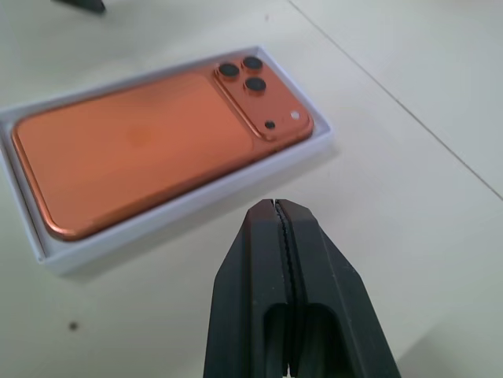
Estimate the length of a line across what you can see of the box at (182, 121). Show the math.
Real span ≈ 19.8 cm
Opposite edges: (15, 200), (285, 73)
Span in pixels = √((285 − 15)² + (200 − 73)²) = 298 px
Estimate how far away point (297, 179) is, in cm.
19.9
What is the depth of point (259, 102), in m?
0.214
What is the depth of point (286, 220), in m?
0.078
